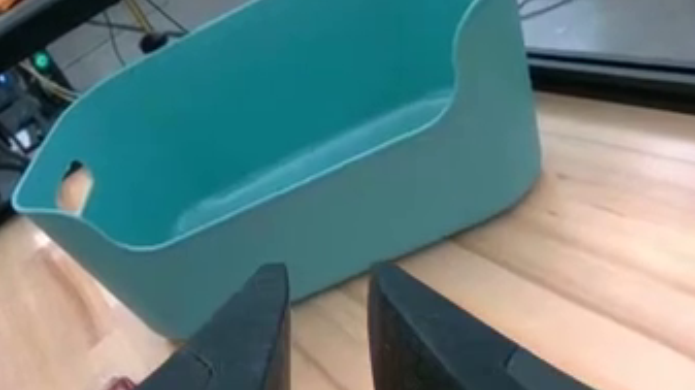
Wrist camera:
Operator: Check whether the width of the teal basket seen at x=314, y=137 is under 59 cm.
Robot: Yes
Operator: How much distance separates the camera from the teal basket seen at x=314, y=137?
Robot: 50 cm
